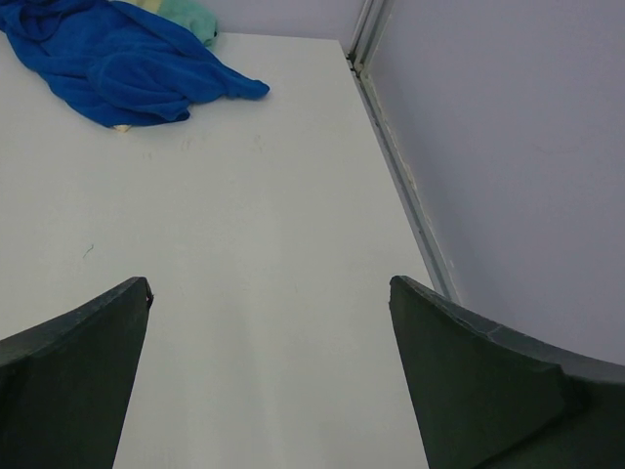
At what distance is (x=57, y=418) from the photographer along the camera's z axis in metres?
0.081

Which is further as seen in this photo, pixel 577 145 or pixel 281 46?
pixel 281 46

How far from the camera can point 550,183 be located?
41.6cm

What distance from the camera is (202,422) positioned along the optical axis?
1.138ft

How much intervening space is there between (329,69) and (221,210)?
12.93 inches

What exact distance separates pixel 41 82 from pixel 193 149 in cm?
22.2

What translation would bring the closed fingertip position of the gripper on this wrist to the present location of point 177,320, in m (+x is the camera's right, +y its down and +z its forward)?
(-0.112, 0.064, 0.239)

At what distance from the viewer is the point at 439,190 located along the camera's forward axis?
57.3 cm

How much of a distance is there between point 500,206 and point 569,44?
6.41 inches

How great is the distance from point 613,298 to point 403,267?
189 mm

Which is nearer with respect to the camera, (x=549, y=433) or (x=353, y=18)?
(x=549, y=433)

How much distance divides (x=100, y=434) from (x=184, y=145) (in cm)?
44.9

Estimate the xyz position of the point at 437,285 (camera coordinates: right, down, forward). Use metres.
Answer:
(0.147, 0.061, 0.516)

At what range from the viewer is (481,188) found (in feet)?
1.647

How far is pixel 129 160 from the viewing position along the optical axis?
475 millimetres

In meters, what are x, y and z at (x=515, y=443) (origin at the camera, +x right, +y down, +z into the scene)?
(0.035, 0.036, 0.077)

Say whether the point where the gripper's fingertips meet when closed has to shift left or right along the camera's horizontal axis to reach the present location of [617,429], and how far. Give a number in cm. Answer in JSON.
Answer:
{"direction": "right", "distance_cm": 5.5}

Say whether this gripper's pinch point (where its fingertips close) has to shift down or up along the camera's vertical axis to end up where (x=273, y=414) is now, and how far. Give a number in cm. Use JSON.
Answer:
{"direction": "down", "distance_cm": 14.0}

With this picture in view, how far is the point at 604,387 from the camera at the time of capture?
5.7cm

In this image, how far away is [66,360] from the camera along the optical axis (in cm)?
8.5

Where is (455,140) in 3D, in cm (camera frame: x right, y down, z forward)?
(17.5, -11.6, 53.8)

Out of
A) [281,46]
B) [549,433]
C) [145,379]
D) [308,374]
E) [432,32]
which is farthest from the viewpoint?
[281,46]

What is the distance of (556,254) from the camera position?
41.5 centimetres

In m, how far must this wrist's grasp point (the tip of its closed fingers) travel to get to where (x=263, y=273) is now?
0.294

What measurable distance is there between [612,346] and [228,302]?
334mm

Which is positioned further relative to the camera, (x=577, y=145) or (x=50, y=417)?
(x=577, y=145)

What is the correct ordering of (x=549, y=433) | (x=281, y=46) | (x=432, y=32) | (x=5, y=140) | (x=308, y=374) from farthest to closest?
(x=281, y=46)
(x=432, y=32)
(x=5, y=140)
(x=308, y=374)
(x=549, y=433)
